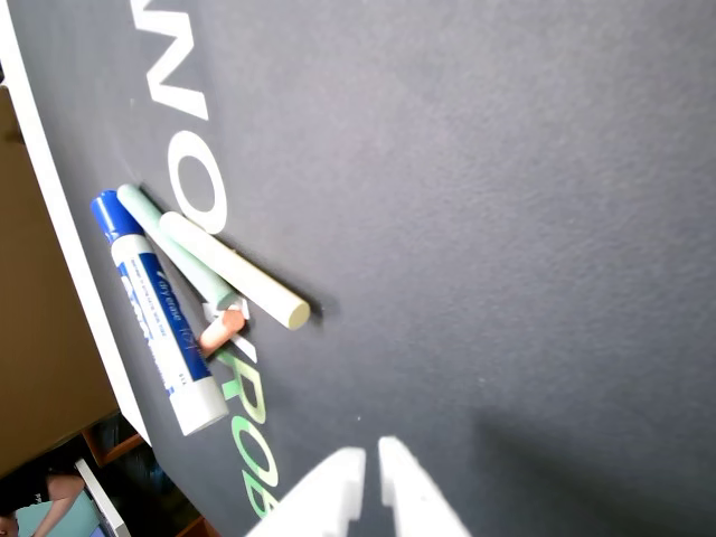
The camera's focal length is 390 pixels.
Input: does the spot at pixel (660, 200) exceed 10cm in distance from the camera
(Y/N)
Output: N
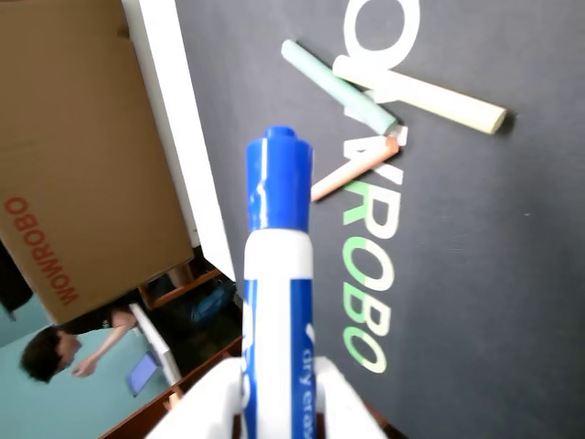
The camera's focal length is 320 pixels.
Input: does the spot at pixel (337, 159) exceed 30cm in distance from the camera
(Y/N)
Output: N
